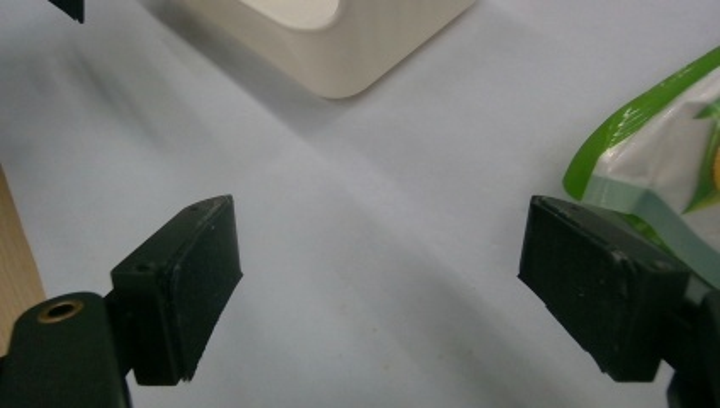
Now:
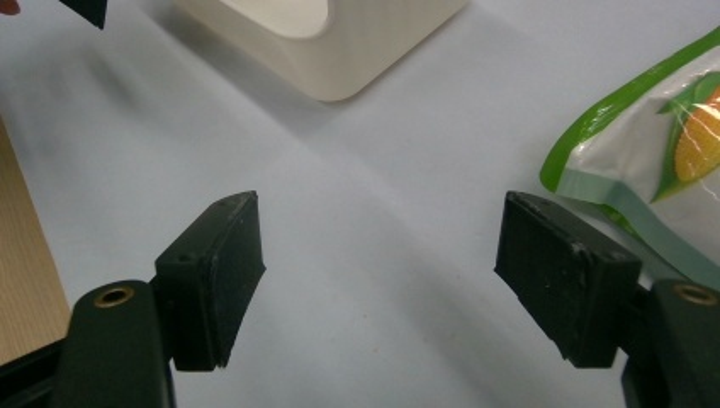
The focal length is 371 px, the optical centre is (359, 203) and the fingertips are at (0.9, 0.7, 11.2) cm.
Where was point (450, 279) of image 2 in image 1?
[466, 290]
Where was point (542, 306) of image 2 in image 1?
[575, 317]
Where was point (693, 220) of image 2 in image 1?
out of view
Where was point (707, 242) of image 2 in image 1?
out of view
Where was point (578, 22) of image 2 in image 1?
[593, 22]
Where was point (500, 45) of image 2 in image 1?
[513, 43]
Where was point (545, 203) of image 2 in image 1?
[575, 208]
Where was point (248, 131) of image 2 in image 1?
[247, 129]
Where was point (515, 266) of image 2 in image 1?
[543, 273]
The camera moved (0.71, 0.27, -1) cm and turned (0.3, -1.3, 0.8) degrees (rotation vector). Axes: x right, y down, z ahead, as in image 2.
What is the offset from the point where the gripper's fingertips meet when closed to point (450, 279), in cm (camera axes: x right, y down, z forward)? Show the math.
Match in image 1: (466, 290)
Lens distortion: small
With the camera's turn undone = (466, 290) rotated by (-0.3, 1.3, -0.8) degrees = (477, 291)
Parallax in x = 477 − 450 = 27 px
Pixels from centre = 477 − 359 = 118 px
Depth = (focal length × move right − pixels from centre × move ahead) / parallax = (371 × 0.71 − 118 × (-1)) / 27 = (263.41 − (-118)) / 27 = 381.41 / 27 = 14.1 cm
Right of the camera = (x − centre x) × depth / focal length = (450 − 359) × 14.1 / 371 = 3.5 cm
Down from the camera = (y − centre y) × depth / focal length = (279 − 203) × 14.1 / 371 = 2.9 cm
Offset = (right, down, depth) − fingertips = (3.5, 2.9, 14.1) − (0.9, 0.7, 11.2) = (2.6, 2.2, 2.9) cm
Between the fingers? no
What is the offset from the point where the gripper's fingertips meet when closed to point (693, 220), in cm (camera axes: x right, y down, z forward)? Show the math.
Match in image 1: out of view, so can't triangulate
Estimated depth ≈ 11.6 cm
Right of the camera ≈ 10.6 cm
Down from the camera ≈ 0.5 cm
Offset = (right, down, depth) − fingertips = (10.6, 0.5, 11.6) − (0.9, 0.7, 11.2) = (9.7, -0.2, 0.4) cm
Between the fingers? no
